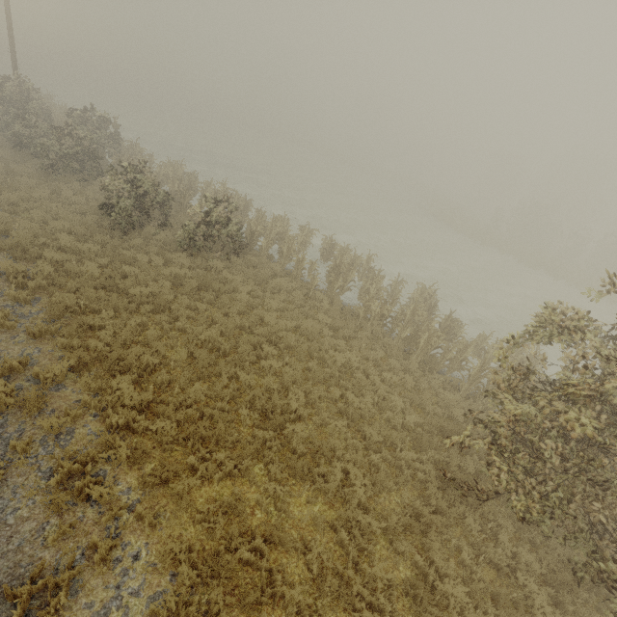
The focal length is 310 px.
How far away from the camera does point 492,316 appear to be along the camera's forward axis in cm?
1927

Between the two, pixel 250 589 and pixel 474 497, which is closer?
pixel 250 589

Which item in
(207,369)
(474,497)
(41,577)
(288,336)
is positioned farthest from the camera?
(288,336)

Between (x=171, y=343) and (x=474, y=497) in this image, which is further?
(x=171, y=343)

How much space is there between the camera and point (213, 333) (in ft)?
30.1

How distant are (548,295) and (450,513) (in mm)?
28375

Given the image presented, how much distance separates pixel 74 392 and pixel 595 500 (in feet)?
34.5

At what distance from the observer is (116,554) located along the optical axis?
4.92 meters

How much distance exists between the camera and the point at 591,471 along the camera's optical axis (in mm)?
6043

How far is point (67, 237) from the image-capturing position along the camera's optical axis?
11.4m

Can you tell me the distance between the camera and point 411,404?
9.94 meters

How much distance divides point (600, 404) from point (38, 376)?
1112cm

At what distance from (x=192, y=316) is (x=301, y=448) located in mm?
5744

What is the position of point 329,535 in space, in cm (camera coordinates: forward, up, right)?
(620, -456, 42)

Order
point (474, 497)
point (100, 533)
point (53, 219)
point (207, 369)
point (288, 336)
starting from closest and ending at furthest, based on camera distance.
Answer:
point (100, 533), point (474, 497), point (207, 369), point (288, 336), point (53, 219)

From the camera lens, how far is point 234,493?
6180 mm

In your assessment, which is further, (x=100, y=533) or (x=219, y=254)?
(x=219, y=254)

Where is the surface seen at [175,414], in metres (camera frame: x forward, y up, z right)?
(6.96, -2.38, -2.99)

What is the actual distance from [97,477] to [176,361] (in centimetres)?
352

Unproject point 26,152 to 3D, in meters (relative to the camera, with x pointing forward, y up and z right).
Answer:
(17.08, 8.62, -15.61)
